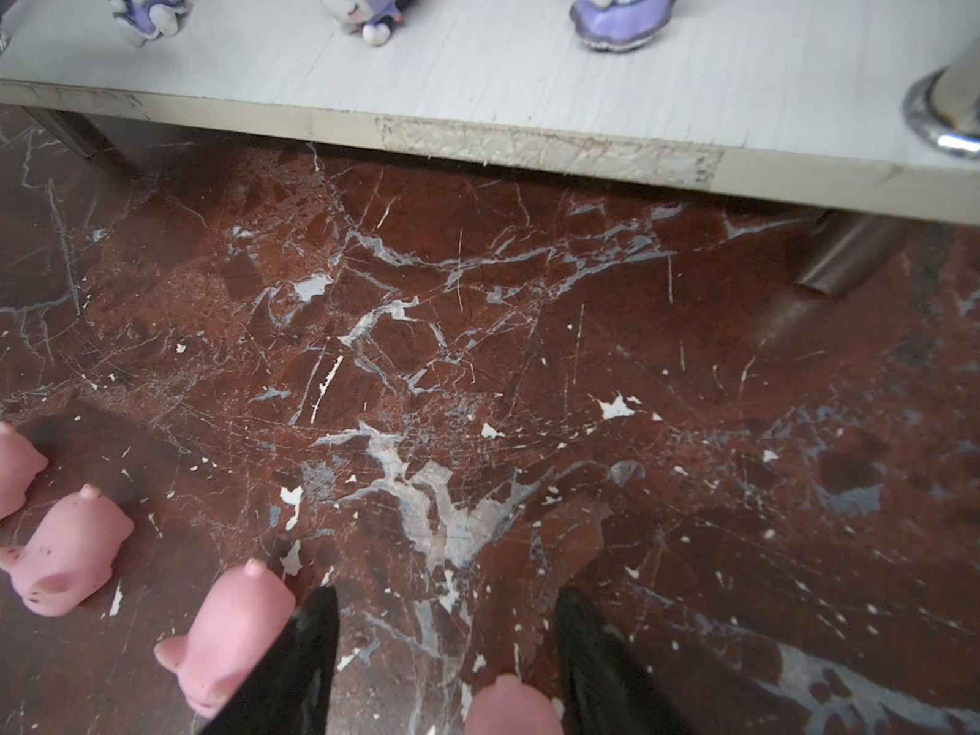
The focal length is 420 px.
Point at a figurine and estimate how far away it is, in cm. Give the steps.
Location: (634, 26)
Edge pixels: (575, 26), (663, 26)
Apparent span = 663 - 575 = 88 px
True span: about 2.7 cm
Distance = focal length * true span / apparent span = 420 * 2.7 / 88 = 12.9 cm
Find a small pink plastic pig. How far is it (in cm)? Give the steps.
Location: (62, 568)
Edge pixels: (44, 517), (98, 588)
Apparent span = sqrt((98 - 44)^2 + (588 - 517)^2) = 89 px
True span: about 3.5 cm
Distance = focal length * true span / apparent span = 420 * 3.5 / 89 = 16.5 cm
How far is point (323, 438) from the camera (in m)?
0.186
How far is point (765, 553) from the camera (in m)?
0.136
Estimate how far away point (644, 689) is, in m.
0.064
